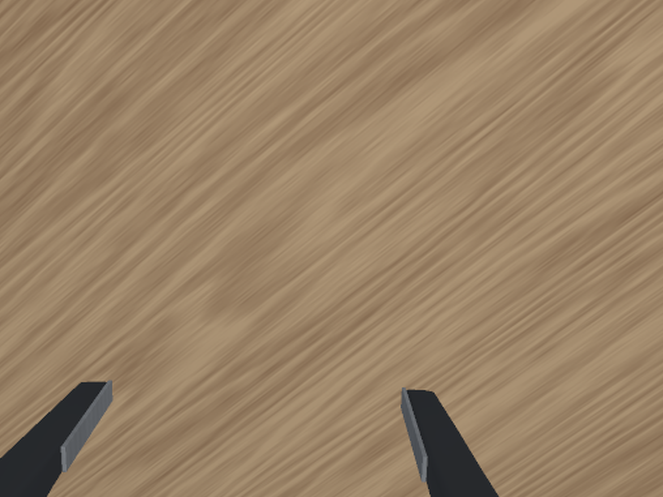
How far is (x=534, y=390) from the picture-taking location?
21.9cm

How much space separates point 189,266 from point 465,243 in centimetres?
9.0

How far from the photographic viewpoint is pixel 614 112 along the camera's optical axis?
196mm

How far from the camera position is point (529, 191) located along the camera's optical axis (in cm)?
20.3

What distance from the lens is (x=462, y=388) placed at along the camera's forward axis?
0.720 feet

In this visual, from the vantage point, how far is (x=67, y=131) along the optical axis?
20.1 cm

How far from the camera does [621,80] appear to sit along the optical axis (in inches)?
7.63

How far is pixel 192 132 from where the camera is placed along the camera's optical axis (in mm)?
200

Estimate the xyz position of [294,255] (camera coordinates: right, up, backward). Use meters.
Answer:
(-0.012, -0.002, -0.209)

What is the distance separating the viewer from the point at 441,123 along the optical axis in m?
0.20

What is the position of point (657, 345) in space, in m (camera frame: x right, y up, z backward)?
(0.104, -0.030, -0.214)

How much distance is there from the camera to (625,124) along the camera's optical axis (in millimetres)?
197

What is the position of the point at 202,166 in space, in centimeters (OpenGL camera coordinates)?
(-4.1, 2.6, -20.3)
